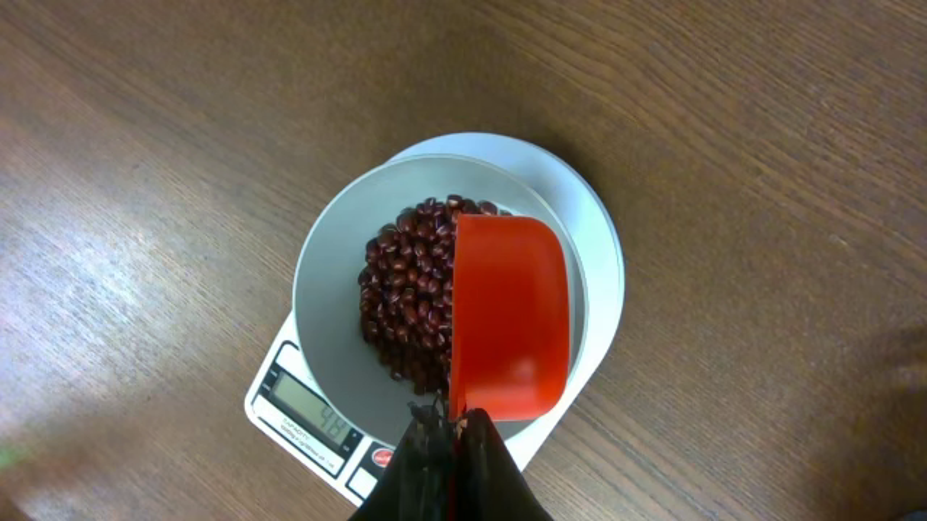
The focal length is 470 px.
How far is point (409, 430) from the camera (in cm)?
8.1
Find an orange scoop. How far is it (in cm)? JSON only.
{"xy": [510, 355], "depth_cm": 11.2}
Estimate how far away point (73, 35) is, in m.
0.319
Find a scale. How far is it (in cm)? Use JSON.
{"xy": [342, 455], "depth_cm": 26.6}
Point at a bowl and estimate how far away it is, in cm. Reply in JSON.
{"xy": [368, 398], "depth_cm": 20.5}
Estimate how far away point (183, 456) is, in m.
0.306
